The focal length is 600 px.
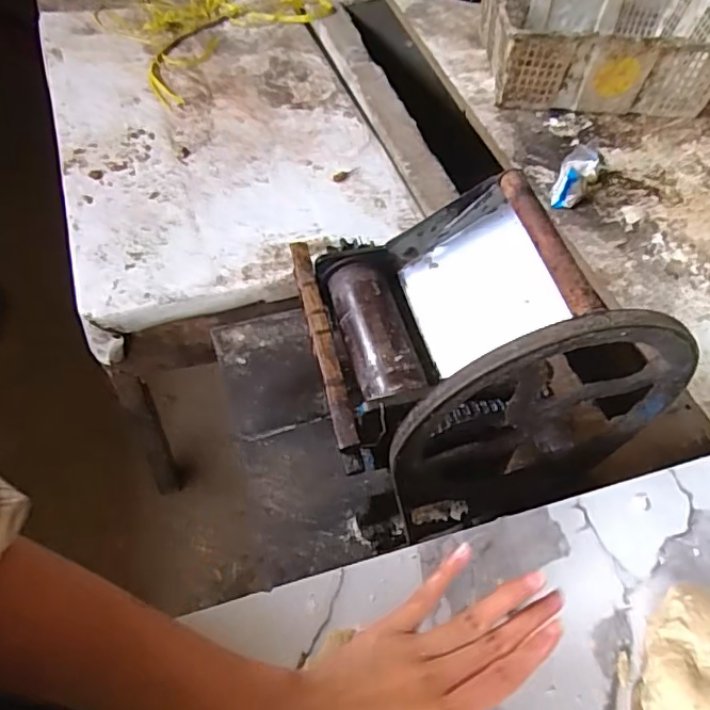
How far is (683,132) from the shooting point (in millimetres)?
1125

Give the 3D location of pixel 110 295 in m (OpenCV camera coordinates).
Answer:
(-0.340, -0.085, 0.863)

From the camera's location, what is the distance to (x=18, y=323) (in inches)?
62.14

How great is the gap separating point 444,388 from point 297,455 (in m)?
0.348

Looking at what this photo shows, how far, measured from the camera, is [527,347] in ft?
1.248

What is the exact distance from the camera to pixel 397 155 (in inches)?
42.34

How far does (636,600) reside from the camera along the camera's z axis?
15.97 inches

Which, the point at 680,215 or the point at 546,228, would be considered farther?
the point at 680,215

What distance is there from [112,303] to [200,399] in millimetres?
639

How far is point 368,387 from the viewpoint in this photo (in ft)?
1.650

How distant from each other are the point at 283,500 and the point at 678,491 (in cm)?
40.8

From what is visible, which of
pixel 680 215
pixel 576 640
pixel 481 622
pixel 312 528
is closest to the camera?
pixel 481 622

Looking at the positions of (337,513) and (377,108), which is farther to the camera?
(377,108)

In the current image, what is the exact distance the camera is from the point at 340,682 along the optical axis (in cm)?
32.5

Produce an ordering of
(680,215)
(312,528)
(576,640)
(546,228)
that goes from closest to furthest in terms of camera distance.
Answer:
(576,640), (546,228), (312,528), (680,215)

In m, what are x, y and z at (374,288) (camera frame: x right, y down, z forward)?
(0.019, -0.063, 0.553)

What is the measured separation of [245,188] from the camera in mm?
1016

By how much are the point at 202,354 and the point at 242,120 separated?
1.582 ft

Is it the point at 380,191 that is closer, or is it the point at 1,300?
the point at 380,191

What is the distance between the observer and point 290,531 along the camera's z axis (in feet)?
2.186

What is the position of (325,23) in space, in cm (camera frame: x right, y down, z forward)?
(-6.8, -78.8, 138.7)

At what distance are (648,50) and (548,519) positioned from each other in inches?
38.76

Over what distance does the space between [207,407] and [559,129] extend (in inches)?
39.51
